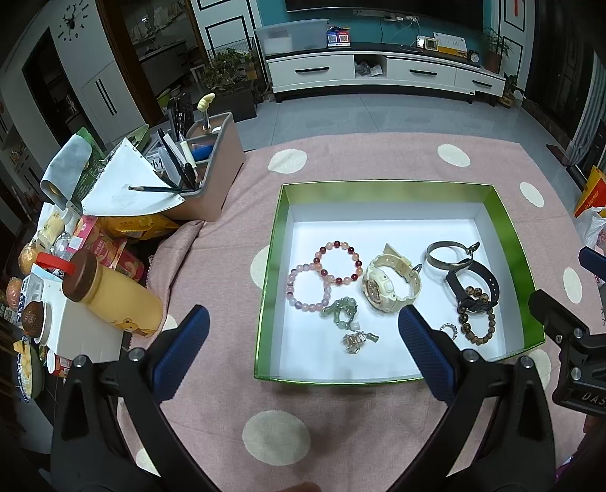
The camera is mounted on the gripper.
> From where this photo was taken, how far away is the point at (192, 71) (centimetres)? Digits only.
248.0
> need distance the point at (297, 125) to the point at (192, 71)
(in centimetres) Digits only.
266.3
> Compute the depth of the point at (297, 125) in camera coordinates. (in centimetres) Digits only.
132.3
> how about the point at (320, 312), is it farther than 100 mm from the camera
Yes.
